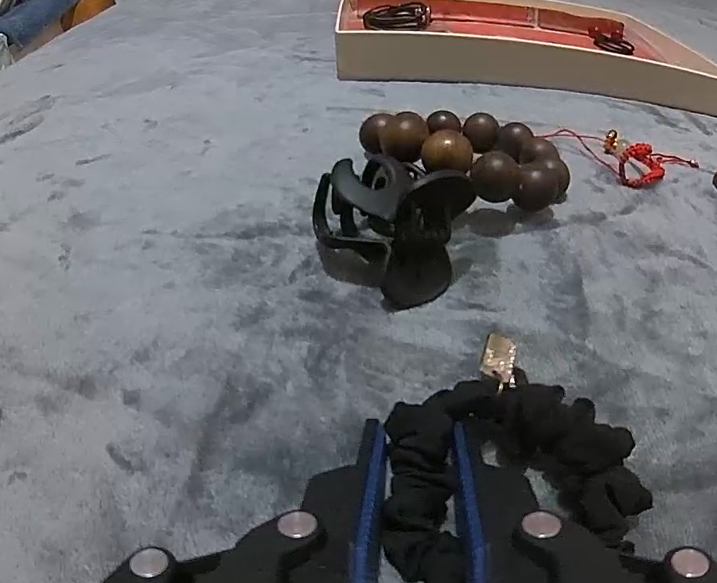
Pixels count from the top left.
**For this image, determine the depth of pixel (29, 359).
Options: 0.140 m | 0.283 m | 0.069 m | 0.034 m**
0.140 m

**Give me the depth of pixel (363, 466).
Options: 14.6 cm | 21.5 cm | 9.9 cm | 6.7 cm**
9.9 cm

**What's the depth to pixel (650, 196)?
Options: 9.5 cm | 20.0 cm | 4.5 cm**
20.0 cm

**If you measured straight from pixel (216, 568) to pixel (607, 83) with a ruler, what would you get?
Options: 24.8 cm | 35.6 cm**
35.6 cm

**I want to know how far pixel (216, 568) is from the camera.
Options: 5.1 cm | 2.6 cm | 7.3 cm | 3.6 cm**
7.3 cm

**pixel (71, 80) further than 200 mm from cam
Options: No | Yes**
Yes

